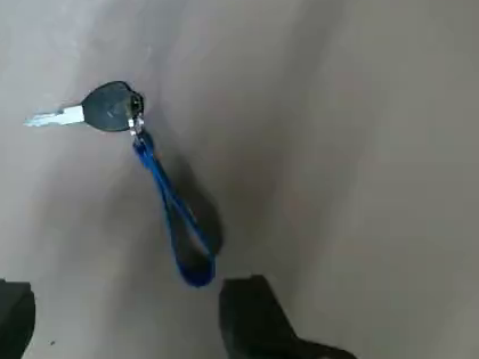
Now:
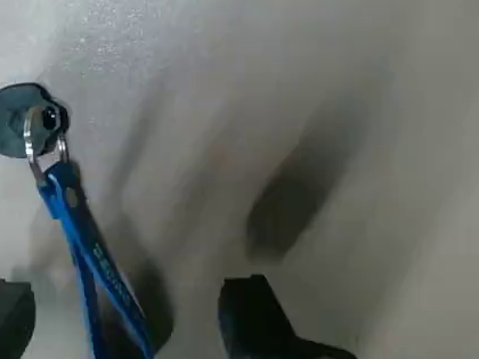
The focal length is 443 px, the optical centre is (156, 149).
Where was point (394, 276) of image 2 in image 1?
[369, 188]
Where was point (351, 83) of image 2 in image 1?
[329, 60]
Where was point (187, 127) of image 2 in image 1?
[223, 100]
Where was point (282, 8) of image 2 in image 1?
[279, 15]
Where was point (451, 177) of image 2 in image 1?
[401, 117]
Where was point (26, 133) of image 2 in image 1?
[121, 116]
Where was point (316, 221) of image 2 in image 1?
[314, 155]
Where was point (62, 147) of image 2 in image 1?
[141, 122]
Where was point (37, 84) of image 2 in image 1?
[122, 82]
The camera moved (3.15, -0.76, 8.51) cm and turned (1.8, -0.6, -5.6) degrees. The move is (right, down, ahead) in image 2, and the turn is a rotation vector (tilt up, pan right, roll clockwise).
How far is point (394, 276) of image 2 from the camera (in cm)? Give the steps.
In image 1: (369, 188)
Lens distortion: small
With the camera's turn undone = (369, 188) rotated by (-1.8, 0.6, 5.6) degrees = (370, 223)
Shift in y = 223 - 276 = -53 px
Pixels from centre = 223 - 149 = 74 px
Depth = (focal length × move down - pixels from centre × move ahead) / shift = (443 × (-0.76) - 74 × 8.51) / (-53) = (-336.68 - 629.74) / (-53) = -966.42 / (-53) = 18.2 cm
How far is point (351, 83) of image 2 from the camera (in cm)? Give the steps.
In image 1: (329, 60)
Lens distortion: small
With the camera's turn undone = (329, 60) rotated by (-1.8, 0.6, 5.6) degrees = (341, 91)
Shift in x = 341 - 351 = -10 px
Pixels from centre = 341 - 156 = 185 px
Depth = (focal length × move right - pixels from centre × move ahead) / shift = (443 × 3.15 - 185 × 8.51) / (-10) = (1395.45 - 1574.35) / (-10) = -178.9 / (-10) = 17.9 cm
